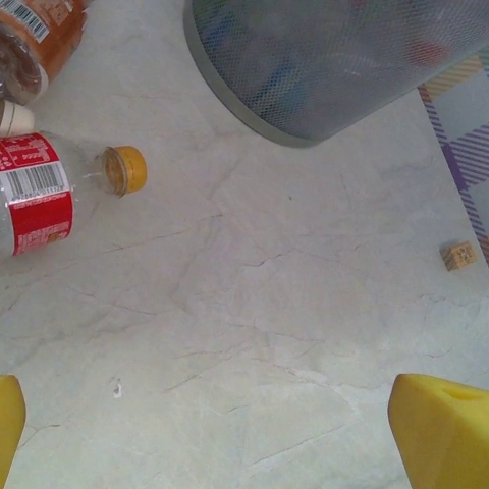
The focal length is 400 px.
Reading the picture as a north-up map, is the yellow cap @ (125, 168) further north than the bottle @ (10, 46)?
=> no
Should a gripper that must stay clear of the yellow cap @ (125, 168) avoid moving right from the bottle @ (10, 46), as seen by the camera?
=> yes
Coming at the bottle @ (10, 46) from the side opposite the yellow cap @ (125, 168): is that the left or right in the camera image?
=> left
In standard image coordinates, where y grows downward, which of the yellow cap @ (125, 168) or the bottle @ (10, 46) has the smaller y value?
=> the bottle
